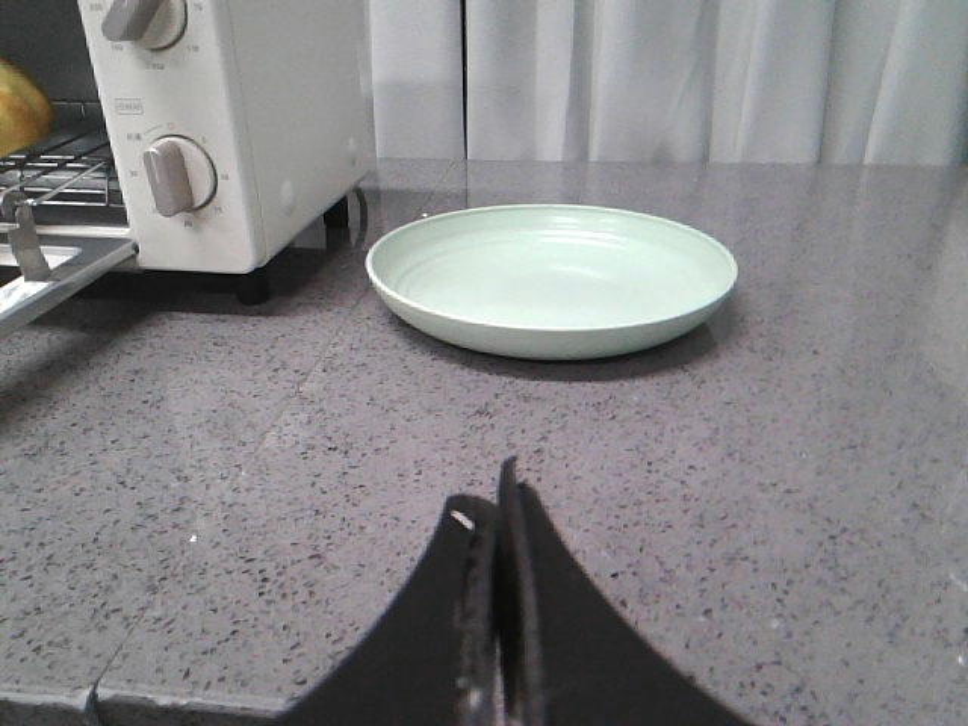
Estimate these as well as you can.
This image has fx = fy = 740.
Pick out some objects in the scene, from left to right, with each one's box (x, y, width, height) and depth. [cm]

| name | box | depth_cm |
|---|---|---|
| white toaster oven | [0, 0, 374, 333] | 35.1 |
| light green plate | [366, 204, 371, 156] | 43.3 |

